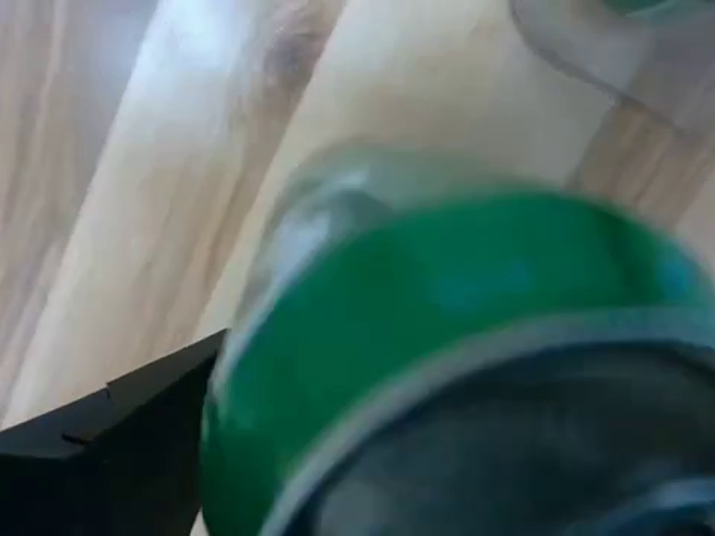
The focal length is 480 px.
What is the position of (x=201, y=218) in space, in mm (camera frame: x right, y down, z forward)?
(-48, -15, 150)

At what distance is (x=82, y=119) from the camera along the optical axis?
136 millimetres

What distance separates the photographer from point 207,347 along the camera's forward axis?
0.094 metres

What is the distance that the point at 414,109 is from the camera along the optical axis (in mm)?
146

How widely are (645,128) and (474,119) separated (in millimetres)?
60

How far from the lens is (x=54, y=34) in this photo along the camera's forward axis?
129 millimetres

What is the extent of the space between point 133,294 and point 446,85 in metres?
0.117

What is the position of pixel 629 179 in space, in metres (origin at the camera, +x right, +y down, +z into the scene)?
(0.093, -0.030, 0.162)

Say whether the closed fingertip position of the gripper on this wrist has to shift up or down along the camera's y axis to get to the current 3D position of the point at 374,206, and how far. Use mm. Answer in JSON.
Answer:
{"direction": "up", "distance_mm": 39}

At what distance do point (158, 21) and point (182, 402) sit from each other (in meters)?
0.104

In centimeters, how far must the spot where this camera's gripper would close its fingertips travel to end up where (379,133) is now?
7.2

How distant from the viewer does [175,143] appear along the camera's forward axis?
0.141 metres

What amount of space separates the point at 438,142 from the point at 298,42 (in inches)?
1.98

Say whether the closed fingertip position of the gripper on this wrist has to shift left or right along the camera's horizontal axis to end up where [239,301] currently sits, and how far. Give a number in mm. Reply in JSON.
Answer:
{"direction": "left", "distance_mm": 53}

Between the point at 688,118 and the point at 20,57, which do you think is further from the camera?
the point at 688,118

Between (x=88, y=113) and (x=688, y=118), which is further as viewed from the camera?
(x=688, y=118)

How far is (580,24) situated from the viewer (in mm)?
143

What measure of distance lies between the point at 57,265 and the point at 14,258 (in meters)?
0.012

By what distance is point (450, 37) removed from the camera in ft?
0.459

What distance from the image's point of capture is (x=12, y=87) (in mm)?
132

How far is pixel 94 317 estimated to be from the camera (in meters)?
0.156

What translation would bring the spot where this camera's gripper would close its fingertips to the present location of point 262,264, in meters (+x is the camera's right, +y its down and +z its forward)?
(-0.044, -0.021, 0.046)

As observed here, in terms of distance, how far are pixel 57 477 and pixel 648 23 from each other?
182 mm

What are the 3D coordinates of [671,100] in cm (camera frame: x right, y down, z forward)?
(10.3, -5.5, 15.4)

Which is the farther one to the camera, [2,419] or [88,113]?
[2,419]
